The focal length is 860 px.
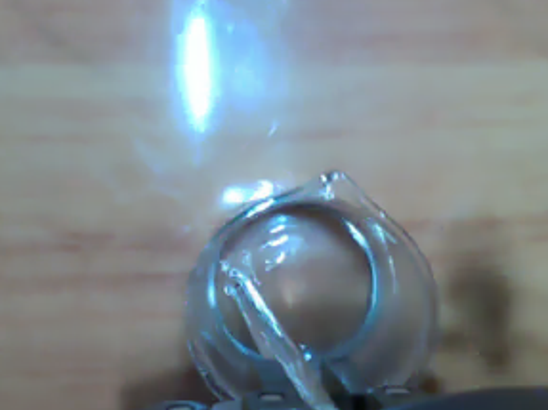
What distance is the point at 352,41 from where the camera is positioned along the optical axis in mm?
411

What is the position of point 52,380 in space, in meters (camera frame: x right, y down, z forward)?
(-0.106, 0.084, 0.406)

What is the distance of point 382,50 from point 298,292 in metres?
0.119

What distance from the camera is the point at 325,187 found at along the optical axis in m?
0.398

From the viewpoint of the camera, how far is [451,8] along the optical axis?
16.27 inches

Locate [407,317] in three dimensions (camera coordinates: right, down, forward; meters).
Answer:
(0.059, 0.050, 0.402)

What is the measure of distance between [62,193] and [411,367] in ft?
0.589

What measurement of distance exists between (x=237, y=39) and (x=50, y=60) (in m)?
0.090

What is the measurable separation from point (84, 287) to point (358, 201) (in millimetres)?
134

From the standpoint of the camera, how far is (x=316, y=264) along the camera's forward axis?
399 millimetres

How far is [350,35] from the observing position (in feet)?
1.347

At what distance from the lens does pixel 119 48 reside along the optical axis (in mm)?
403

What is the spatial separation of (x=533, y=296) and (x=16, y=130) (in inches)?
9.95

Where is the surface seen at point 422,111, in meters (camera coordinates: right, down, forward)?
(0.068, -0.044, 0.413)

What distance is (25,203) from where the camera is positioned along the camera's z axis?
0.402 m

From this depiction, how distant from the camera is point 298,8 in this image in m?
0.409

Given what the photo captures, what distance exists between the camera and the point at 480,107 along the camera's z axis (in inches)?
16.33

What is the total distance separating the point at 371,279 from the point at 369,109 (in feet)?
0.259
